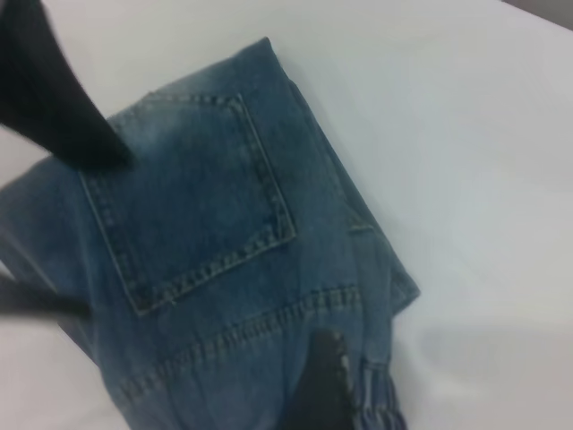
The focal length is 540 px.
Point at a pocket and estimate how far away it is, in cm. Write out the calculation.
Pixel: (200, 206)
Edge pixels: (100, 224), (265, 155)
Size in the image = √((265 − 100)² + (224 − 155)²) = 179 px
Real size ≈ 12.2 cm
Distance = focal length × real size / size in the image = 540 × 12.2 / 179 = 36.8 cm
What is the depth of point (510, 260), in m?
0.359
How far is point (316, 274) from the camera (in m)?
0.333
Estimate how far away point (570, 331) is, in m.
0.342
